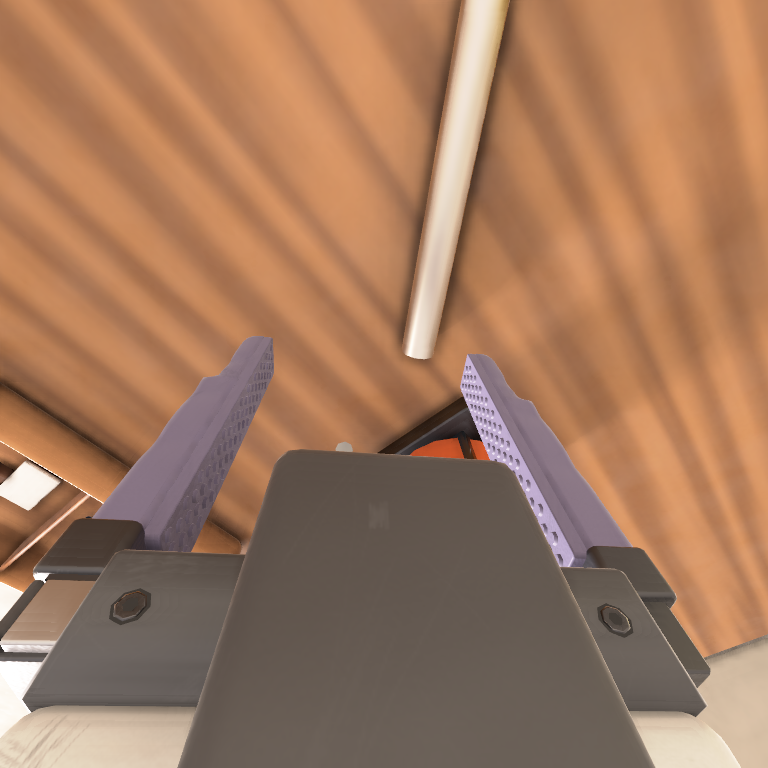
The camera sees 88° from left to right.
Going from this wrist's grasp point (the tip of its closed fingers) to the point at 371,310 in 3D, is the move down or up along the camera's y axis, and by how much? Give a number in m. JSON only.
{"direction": "up", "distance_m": 0.035}

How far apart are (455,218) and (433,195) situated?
0.015 m

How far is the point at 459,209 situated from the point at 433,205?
0.013 meters

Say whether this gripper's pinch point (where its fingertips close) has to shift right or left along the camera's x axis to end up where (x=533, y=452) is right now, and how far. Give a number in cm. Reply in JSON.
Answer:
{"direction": "right", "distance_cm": 4.7}

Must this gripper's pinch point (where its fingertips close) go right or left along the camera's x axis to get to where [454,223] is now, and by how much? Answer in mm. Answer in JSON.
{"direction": "right", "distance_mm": 41}

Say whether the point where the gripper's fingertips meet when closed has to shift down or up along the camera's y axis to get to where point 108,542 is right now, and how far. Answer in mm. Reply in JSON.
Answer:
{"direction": "down", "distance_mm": 36}

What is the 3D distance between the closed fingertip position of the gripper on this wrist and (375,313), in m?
0.077

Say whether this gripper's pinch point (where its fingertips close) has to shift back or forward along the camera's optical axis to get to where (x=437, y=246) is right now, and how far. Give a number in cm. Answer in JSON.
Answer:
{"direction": "forward", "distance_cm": 3.3}

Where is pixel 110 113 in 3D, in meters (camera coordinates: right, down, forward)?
(-0.129, -0.128, 0.186)

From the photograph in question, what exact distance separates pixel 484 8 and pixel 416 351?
0.151 metres

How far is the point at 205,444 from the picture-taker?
0.098 metres

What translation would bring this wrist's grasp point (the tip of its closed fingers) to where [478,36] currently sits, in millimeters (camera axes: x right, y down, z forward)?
(45, -134, -7)

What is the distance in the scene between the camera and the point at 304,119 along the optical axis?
0.190 m

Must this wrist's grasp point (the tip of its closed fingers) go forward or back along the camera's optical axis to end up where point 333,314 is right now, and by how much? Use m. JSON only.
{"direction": "forward", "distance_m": 0.069}

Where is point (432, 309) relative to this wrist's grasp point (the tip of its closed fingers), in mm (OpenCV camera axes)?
(33, -32, 49)

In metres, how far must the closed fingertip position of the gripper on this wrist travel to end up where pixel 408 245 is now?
0.088

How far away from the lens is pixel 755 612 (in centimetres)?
40.9

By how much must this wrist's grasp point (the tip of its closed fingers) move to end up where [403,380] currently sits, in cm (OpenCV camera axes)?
(1.9, 0.7, 9.3)

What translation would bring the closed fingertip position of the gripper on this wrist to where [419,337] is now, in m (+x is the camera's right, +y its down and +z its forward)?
(0.026, -0.018, 0.057)

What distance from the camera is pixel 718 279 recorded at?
235 mm
